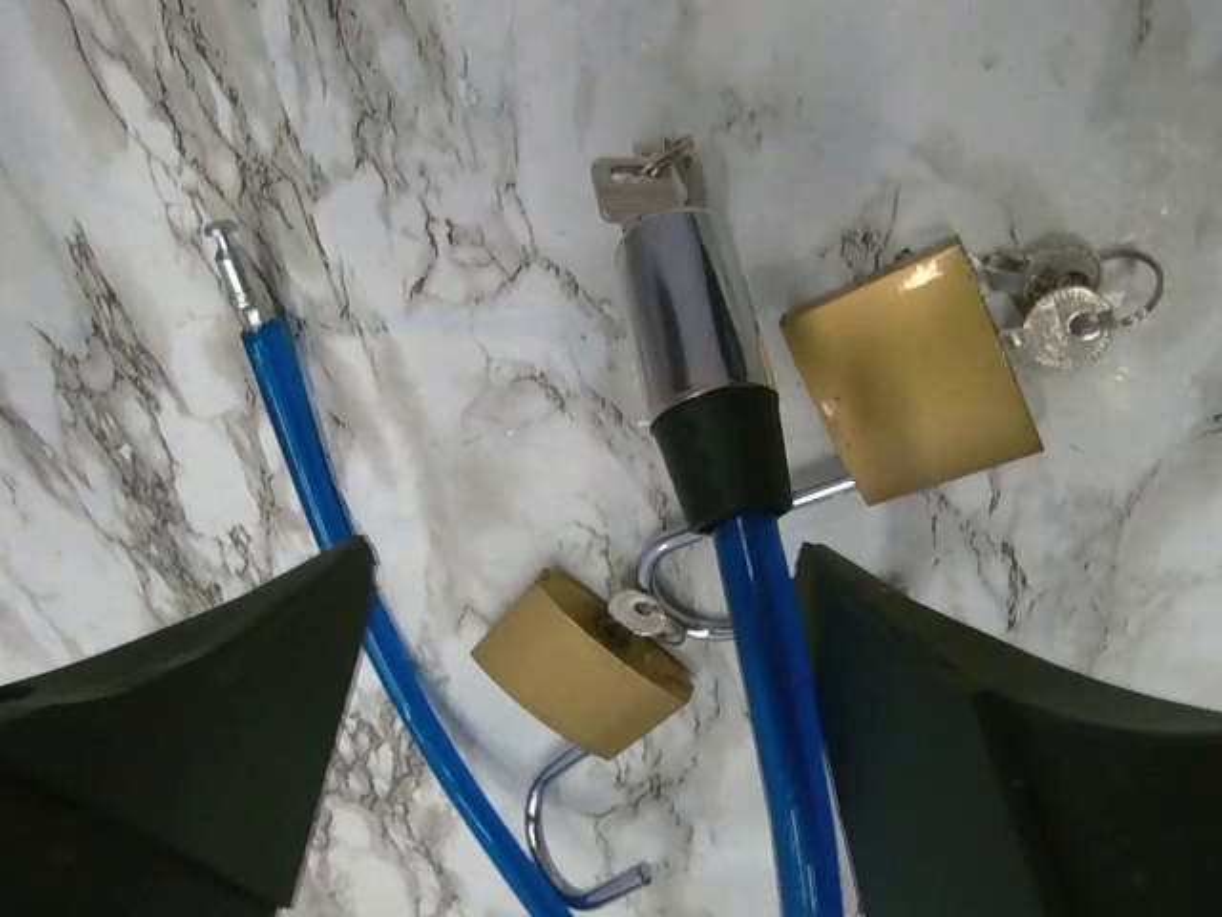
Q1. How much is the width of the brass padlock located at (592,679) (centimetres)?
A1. roughly 6.4 cm

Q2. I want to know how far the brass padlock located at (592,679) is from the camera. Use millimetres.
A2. Its depth is about 254 mm.

